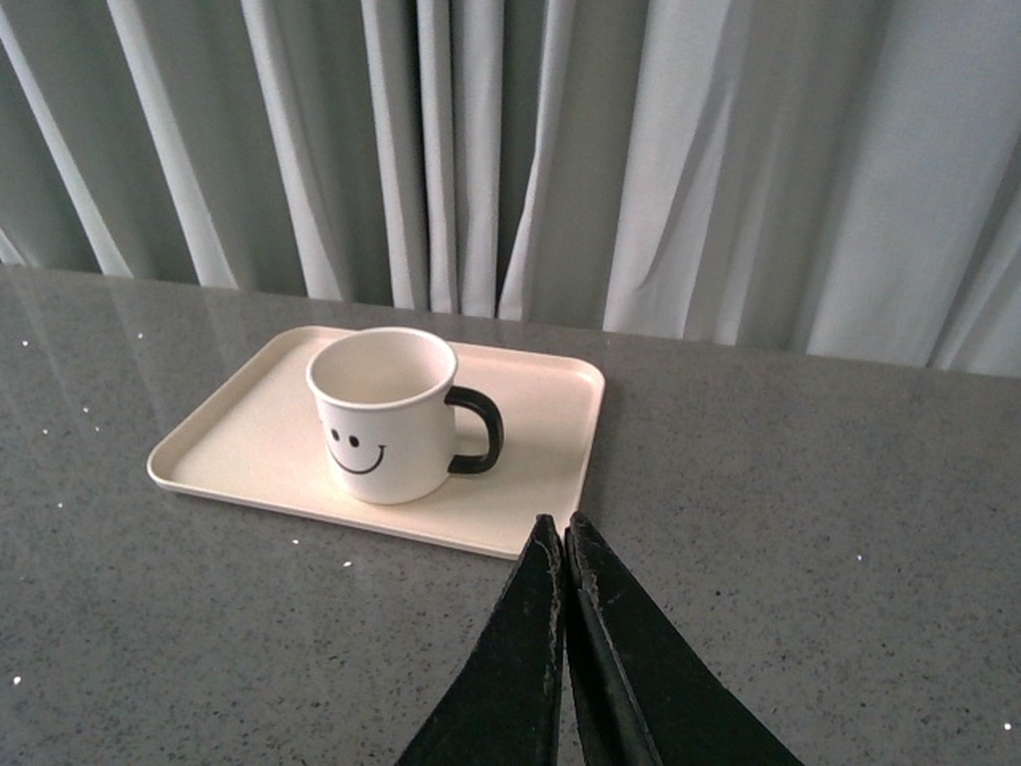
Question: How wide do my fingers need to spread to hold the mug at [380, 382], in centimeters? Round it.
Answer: 9 centimeters

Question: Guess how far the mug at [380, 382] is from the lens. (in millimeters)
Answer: 454 millimeters

